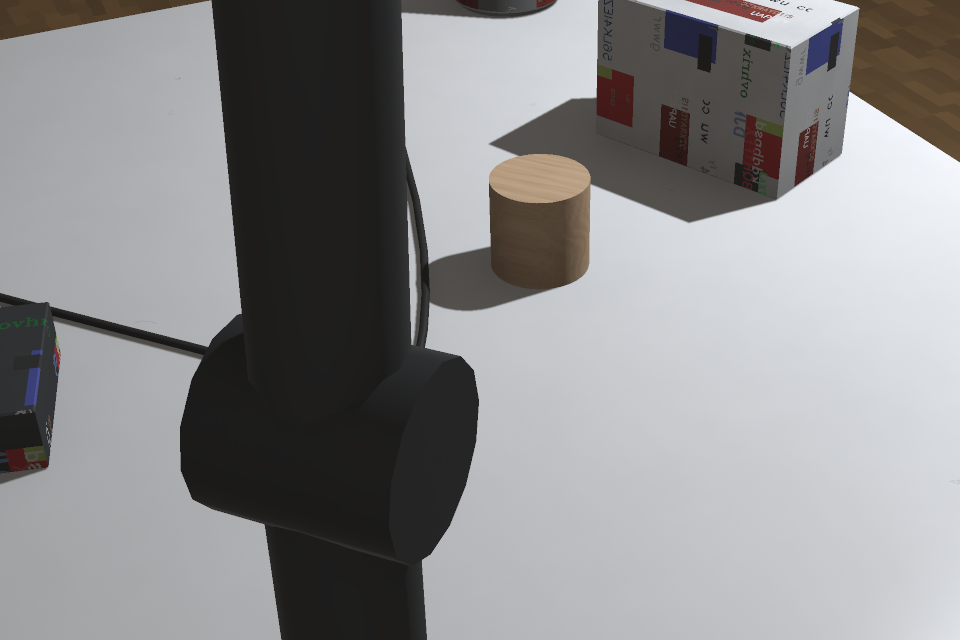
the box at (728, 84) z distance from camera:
75.0 centimeters.
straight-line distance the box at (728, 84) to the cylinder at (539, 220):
14.1 centimeters.
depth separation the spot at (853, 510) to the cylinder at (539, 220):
11.2 centimeters.
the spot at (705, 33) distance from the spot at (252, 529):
34.8 centimeters.
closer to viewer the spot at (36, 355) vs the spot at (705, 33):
The spot at (36, 355).
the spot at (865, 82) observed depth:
237.4 centimeters.
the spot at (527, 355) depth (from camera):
65.6 centimeters.
